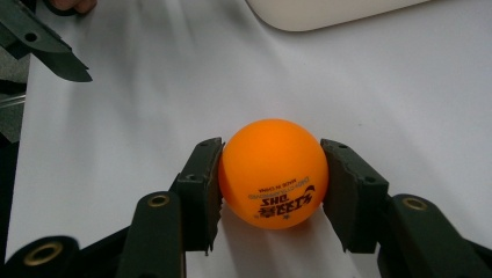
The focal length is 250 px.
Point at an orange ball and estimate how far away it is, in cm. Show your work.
Location: (273, 174)
Endpoints: (273, 119), (273, 228)
Span in the image = 228 - 119 = 109 px
Real span ~ 3.1 cm
Distance = focal length * real span / span in the image = 250 * 3.1 / 109 = 7.1 cm
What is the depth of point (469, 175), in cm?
11.8
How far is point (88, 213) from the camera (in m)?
0.116
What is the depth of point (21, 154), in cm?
13.3
